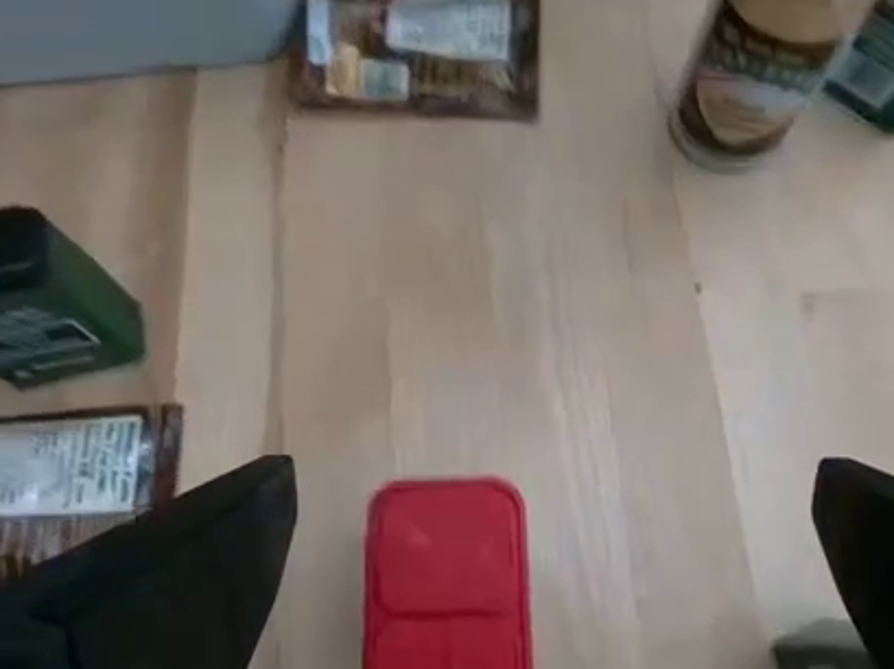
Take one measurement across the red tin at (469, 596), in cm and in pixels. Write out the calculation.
Real size ≈ 4.7 cm
Edges: (363, 596), (530, 596)
Apparent size = 530 - 363 = 167 px
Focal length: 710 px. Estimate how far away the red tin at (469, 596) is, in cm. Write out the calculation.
Distance from the camera = focal length · real size / apparent size = 710 · 4.7 / 167 = 20.0 cm
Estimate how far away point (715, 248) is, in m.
0.329
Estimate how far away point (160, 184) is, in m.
0.339
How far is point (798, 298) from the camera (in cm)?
32.1
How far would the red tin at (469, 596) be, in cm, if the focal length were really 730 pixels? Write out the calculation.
Distance from the camera = focal length · real size / apparent size = 730 · 4.7 / 167 = 20.5 cm
